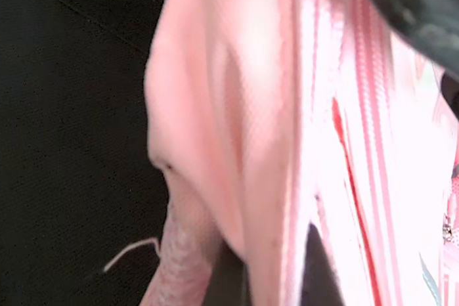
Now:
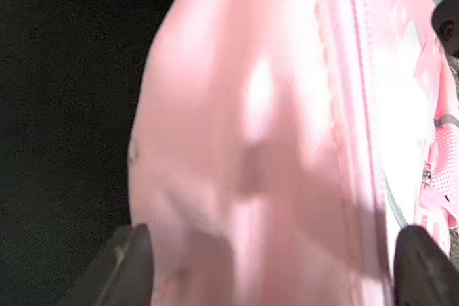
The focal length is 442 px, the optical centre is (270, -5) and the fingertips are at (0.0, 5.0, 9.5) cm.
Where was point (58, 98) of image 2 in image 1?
[77, 133]
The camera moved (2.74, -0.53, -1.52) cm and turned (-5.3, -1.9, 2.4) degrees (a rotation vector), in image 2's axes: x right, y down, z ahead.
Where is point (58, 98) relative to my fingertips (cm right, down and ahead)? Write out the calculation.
Match in image 1: (77, 133)
Lens distortion: small
Without the rotation = (77, 133) rotated by (5.3, 1.9, -2.4) degrees = (104, 95)
Parallax in x = 104 - 58 = 46 px
Pixels from centre = 104 - 270 = -166 px
Depth = (focal length * move right - pixels from centre * move ahead) / parallax = (442 * 2.74 - (-166) * (-1.52)) / 46 = (1211.08 - 252.32) / 46 = 958.76 / 46 = 20.8 cm
Right of the camera ≈ -10.0 cm
Down from the camera ≈ 4.6 cm
From the fingertips = (right, down, depth) - fingertips = (-10.0, 4.6, 20.8) - (0.0, 5.0, 9.5) = (-10.0, -0.4, 11.3) cm
Would closing now pinch that exact spot? no
